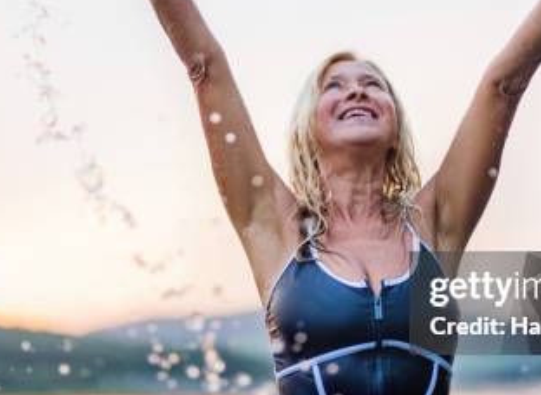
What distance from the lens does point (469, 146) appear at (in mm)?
3258

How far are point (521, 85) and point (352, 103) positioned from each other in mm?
451

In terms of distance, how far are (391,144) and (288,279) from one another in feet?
1.66

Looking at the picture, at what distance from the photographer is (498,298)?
3407mm

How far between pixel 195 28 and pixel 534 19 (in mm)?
899

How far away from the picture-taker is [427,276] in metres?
3.15

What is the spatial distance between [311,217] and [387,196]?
24 centimetres

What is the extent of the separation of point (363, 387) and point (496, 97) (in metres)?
0.85

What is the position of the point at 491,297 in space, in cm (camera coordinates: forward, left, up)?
(336, -62, -28)

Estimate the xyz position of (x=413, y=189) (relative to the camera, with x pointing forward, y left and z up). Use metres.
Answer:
(3.36, -0.40, 0.02)

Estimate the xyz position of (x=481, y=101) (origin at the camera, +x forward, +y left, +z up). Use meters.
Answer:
(3.24, -0.57, 0.26)

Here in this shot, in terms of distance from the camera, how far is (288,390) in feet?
10.2

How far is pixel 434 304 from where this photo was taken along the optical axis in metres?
3.08

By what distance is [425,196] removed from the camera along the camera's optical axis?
332cm

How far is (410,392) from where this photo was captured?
3.03 meters

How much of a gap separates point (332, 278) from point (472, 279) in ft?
1.56

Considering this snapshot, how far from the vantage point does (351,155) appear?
3.28 metres

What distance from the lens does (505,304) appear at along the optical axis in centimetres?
343
